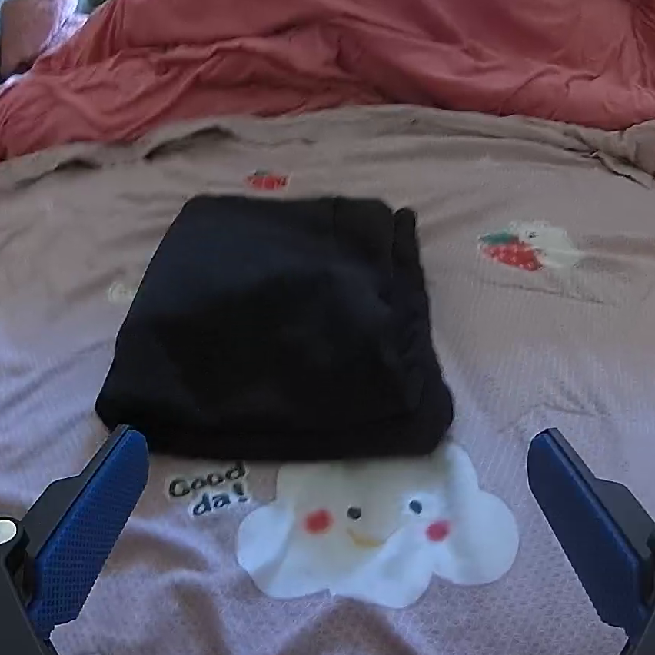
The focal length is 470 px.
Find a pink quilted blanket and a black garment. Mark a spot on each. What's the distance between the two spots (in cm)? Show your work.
Pink quilted blanket: pixel (429, 2), depth ~ 63.4 cm
Black garment: pixel (275, 332), depth ~ 26.7 cm
Difference across the image ~ 52.7 cm
Depth difference = 63.4 - 26.7 = 36.7 cm
Total distance = sqrt(difference across the image**2 + depth difference**2) = sqrt(52.7**2 + 36.7**2) = 64.2 cm
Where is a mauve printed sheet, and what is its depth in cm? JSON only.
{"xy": [365, 627], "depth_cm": 16.8}
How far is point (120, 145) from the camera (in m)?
0.636
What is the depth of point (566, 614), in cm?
16.6
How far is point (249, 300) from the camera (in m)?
0.275
